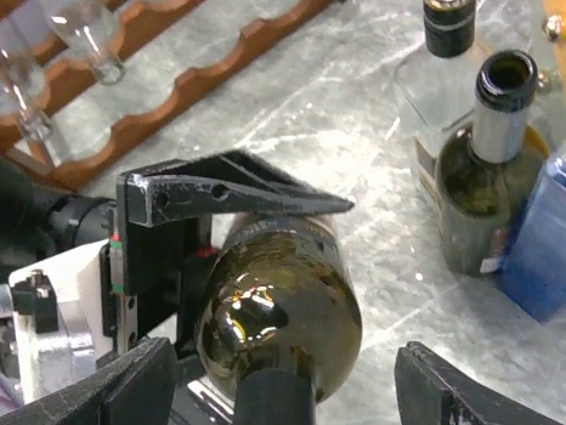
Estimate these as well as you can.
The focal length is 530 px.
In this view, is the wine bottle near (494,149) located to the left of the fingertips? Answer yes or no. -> no
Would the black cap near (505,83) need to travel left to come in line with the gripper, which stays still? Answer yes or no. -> yes
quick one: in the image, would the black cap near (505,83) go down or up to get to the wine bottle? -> down
